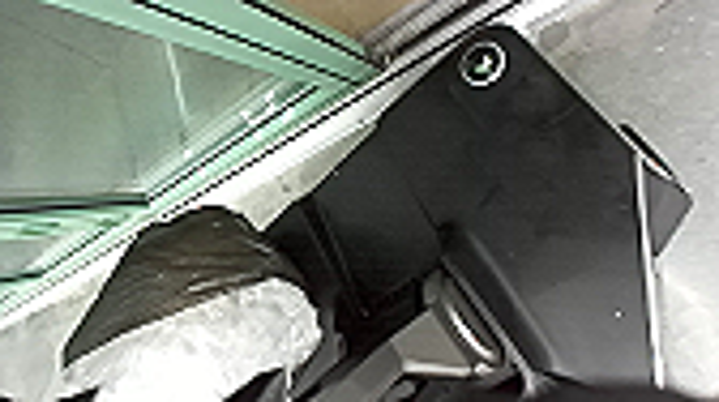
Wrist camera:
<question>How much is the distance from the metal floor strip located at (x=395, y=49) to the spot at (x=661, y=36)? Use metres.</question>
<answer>About 0.438 m apart.</answer>
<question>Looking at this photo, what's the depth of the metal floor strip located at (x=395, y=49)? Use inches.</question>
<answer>30.4 in.</answer>
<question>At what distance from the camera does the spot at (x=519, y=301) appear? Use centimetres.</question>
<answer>It's about 49.7 cm away.</answer>
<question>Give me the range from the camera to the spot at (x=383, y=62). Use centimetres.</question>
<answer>Maybe 79.4 cm.</answer>
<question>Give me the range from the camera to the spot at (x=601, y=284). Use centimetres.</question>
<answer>It's roughly 46.3 cm from the lens.</answer>
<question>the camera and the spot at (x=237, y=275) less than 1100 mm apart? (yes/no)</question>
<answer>yes</answer>
